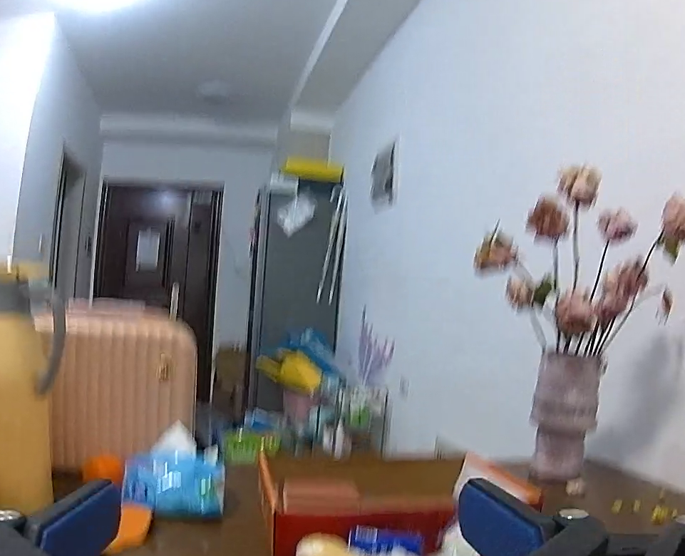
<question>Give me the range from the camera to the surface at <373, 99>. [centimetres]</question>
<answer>I'd say 308.6 centimetres.</answer>
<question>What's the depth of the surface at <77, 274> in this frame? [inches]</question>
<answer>Depth: 168.4 inches.</answer>
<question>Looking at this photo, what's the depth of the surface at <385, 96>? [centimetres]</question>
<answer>Depth: 287.5 centimetres.</answer>
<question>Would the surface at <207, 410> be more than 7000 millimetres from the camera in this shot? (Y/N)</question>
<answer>N.</answer>
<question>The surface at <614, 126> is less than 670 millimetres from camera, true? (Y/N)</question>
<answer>N.</answer>
